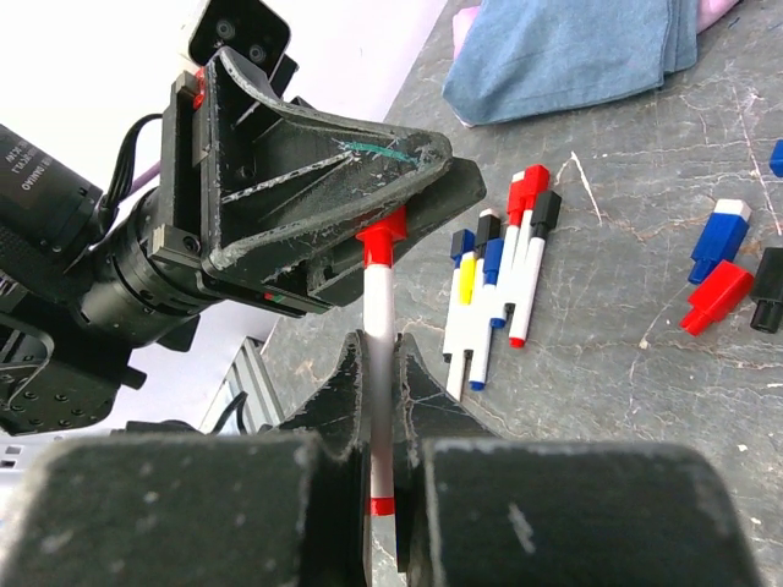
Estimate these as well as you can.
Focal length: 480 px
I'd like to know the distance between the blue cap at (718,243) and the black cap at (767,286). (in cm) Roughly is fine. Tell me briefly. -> About 3 cm.
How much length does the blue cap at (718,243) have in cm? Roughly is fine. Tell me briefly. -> My estimate is 4 cm.
